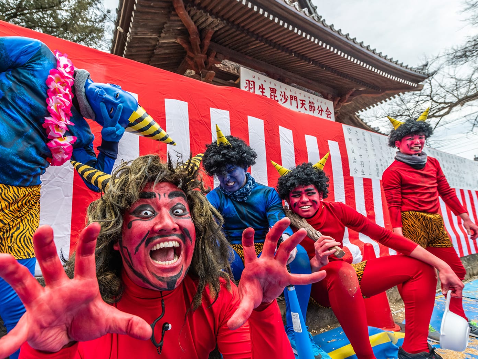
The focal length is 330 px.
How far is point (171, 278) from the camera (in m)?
0.811
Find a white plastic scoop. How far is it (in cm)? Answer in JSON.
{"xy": [453, 330], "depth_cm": 121.3}
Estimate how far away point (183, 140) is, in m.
1.838
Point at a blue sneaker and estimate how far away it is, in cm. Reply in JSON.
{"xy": [316, 353], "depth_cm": 141.4}
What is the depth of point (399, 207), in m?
1.910
